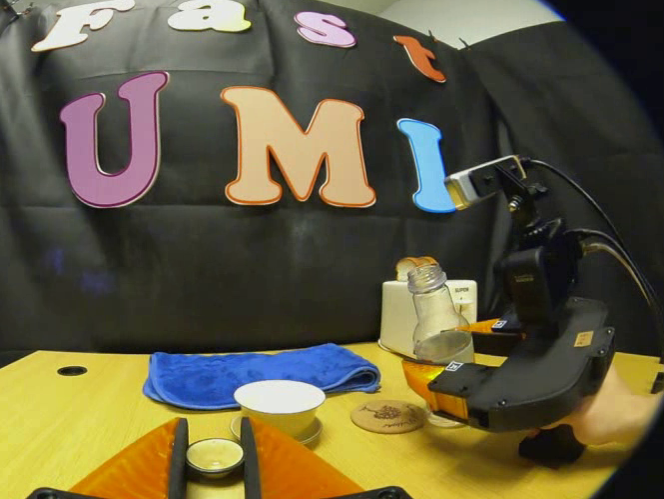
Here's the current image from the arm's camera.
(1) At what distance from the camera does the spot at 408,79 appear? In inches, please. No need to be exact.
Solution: 32 inches
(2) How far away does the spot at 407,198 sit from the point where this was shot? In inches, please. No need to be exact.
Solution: 29 inches
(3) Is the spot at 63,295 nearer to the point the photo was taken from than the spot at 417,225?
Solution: Yes
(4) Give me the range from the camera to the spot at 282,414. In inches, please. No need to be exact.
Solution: 9 inches
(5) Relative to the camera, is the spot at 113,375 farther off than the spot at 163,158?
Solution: No
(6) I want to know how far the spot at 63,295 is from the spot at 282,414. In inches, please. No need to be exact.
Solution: 20 inches
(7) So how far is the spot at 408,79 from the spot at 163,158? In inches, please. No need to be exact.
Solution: 29 inches
